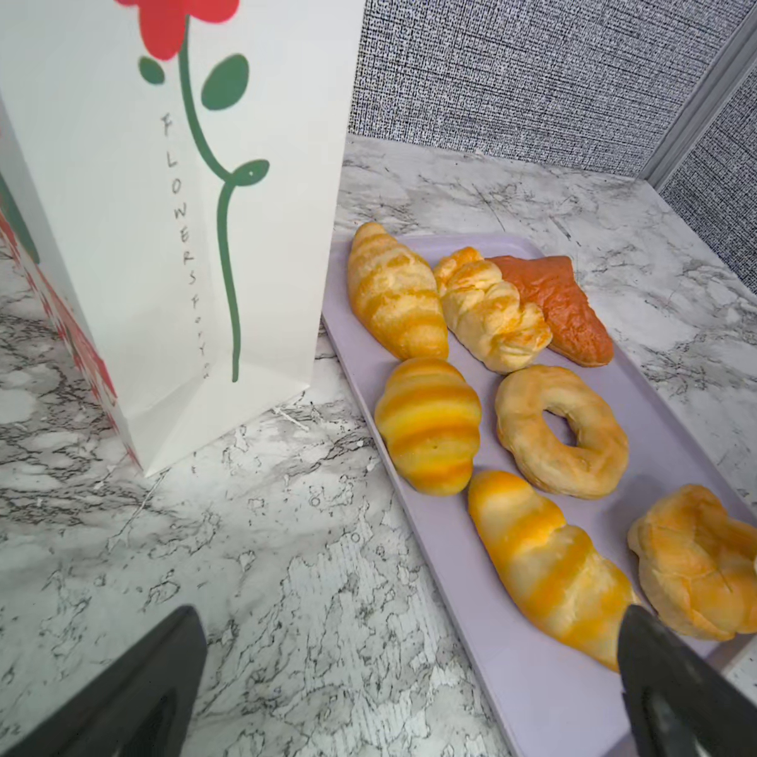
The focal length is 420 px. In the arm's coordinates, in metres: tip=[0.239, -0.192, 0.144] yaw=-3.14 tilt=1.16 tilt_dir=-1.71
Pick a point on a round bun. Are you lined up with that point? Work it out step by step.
Round bun: pixel (701, 563)
Going straight down, the gripper lands at: (315, 693)
Error right in the picture ~ 0.213 m
Error up in the picture ~ 0.059 m
Picture right, in the arm's axes = (cos(yaw), sin(yaw)) = (cos(-3.14), sin(-3.14)) = (-1.000, -0.002)
Picture up, in the arm's axes = (-sin(yaw), cos(yaw)) = (0.002, -1.000)
Move = error right * picture right + error up * picture up = 0.213 * (-1.000, -0.002) + 0.059 * (0.002, -1.000) = (-0.213, -0.059) m
Goal = tip + move = (0.239, -0.192) + (-0.213, -0.059) = (0.026, -0.251) m
Length of the move = sqrt((-0.213)**2 + (-0.059)**2) = 0.221 m
Lined up (within 0.02 m)? 0.221 >= 0.02, so no
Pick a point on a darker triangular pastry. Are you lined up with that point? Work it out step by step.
Darker triangular pastry: pixel (556, 308)
Going straight down, the gripper lands at: (315, 693)
Error right in the picture ~ 0.169 m
Error up in the picture ~ 0.258 m
Picture right, in the arm's axes = (cos(yaw), sin(yaw)) = (cos(-3.14), sin(-3.14)) = (-1.000, -0.002)
Picture up, in the arm's axes = (-sin(yaw), cos(yaw)) = (0.002, -1.000)
Move = error right * picture right + error up * picture up = 0.169 * (-1.000, -0.002) + 0.258 * (0.002, -1.000) = (-0.168, -0.258) m
Goal = tip + move = (0.239, -0.192) + (-0.168, -0.258) = (0.071, -0.450) m
Length of the move = sqrt((-0.168)**2 + (-0.258)**2) = 0.308 m
Lined up (within 0.02 m)? 0.308 >= 0.02, so no
